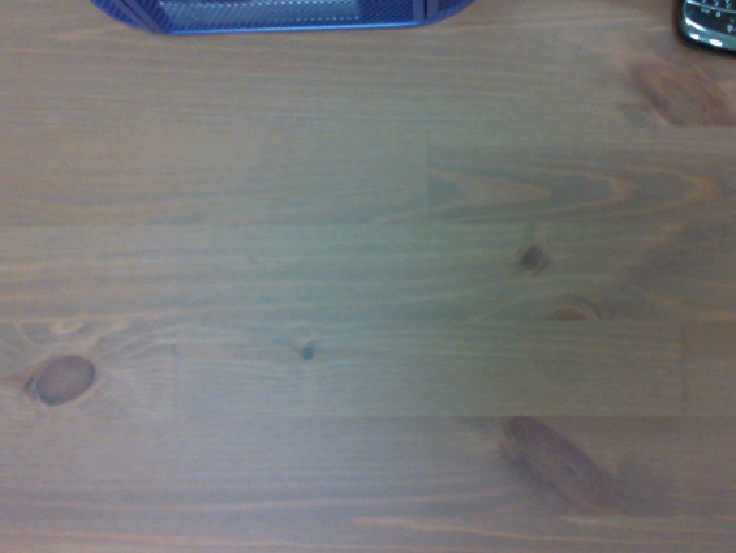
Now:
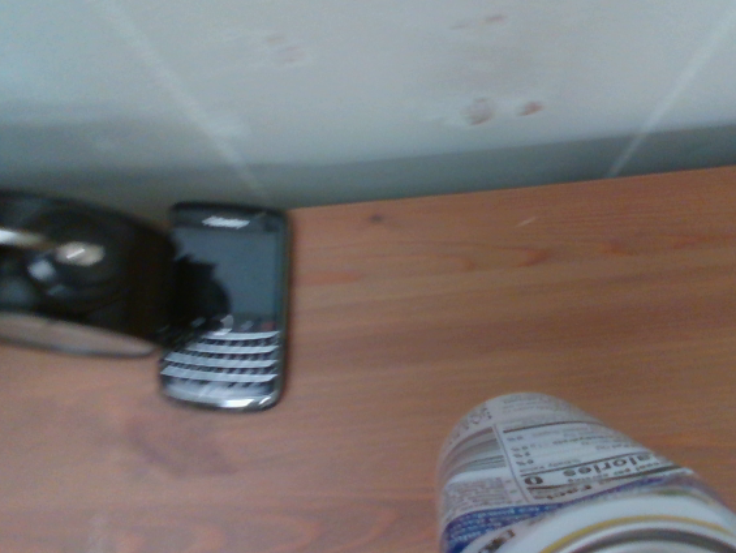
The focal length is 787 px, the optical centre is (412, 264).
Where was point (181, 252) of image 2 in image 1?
out of view
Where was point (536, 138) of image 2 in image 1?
out of view
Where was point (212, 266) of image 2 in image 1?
out of view
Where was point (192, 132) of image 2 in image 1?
out of view
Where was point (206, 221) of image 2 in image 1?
out of view
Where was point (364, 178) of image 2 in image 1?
out of view
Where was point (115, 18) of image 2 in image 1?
out of view
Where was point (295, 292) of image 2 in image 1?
out of view
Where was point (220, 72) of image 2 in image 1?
out of view
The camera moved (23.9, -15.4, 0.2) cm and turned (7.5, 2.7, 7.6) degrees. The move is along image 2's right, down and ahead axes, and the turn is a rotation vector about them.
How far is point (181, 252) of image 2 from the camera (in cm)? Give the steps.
In image 1: out of view, so can't triangulate
Depth by eye ≈ 42.7 cm
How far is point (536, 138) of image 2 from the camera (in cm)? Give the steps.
In image 1: out of view, so can't triangulate
Depth by eye ≈ 47.4 cm
